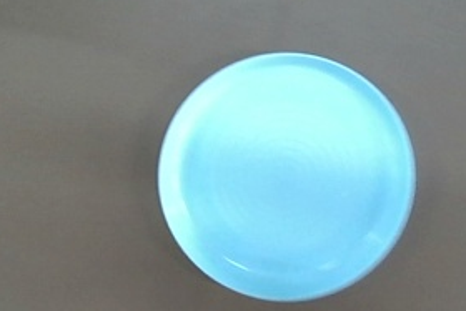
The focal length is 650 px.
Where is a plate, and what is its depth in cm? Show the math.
Position in the image: (288, 163)
Edge pixels: (158, 177), (415, 177)
Size in pixels = 415 - 158 = 257 px
Actual size ≈ 18.8 cm
Distance = focal length × actual size / size in pixels = 650 × 18.8 / 257 = 47.5 cm
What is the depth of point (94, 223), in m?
0.508
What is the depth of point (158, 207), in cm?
50.0
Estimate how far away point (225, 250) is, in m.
0.501
